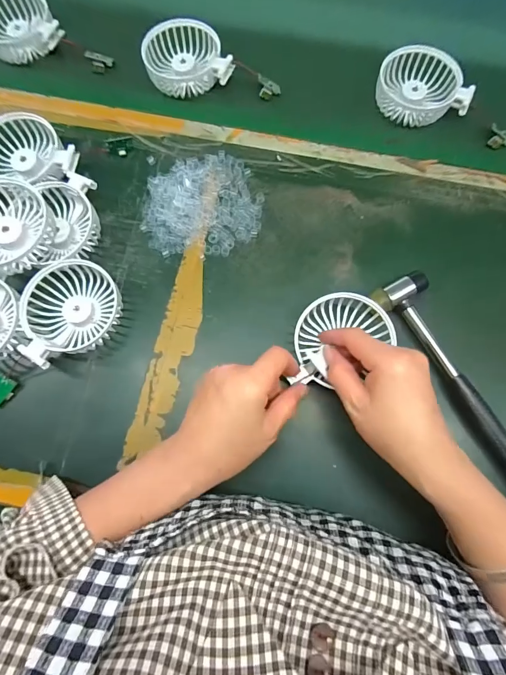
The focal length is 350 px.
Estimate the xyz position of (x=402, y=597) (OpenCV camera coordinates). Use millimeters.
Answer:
(76, 131, 179)

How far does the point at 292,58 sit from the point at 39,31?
300 mm

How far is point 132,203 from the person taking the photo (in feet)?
1.278

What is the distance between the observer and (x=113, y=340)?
36.6 cm

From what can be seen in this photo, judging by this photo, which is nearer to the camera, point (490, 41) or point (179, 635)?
point (179, 635)

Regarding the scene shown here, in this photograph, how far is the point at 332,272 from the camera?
371 millimetres

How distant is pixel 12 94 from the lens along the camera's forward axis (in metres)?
0.432

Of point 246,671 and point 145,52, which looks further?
point 145,52

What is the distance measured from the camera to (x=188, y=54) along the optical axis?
42.3 cm

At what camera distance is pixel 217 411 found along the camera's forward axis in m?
0.253

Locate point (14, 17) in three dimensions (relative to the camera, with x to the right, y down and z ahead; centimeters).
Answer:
(-28.6, -38.4, 42.5)

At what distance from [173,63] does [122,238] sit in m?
0.225

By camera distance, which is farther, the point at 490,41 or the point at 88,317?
the point at 490,41

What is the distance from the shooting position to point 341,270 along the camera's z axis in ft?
1.218

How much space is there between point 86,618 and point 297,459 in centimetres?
22.0

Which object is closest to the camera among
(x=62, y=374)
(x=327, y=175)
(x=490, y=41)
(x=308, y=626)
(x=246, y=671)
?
(x=246, y=671)

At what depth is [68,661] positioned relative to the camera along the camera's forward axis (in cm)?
15.7

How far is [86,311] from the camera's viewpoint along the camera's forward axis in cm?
35.0

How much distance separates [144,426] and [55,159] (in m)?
0.290

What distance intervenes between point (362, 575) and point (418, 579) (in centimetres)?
6.4

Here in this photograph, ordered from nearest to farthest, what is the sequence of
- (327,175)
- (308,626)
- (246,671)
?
(246,671)
(308,626)
(327,175)

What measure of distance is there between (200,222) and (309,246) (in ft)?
0.389

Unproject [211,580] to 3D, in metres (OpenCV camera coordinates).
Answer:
(-0.023, 0.137, 0.199)
